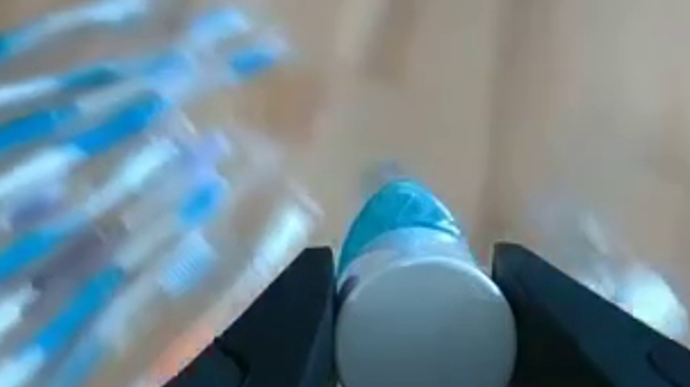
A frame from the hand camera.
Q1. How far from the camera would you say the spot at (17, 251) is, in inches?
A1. 13.8

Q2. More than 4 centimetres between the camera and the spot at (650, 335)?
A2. yes

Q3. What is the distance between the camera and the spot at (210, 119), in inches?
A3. 15.3

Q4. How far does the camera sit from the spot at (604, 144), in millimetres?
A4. 408

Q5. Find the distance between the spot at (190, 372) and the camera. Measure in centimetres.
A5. 7.0

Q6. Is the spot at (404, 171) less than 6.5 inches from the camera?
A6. no

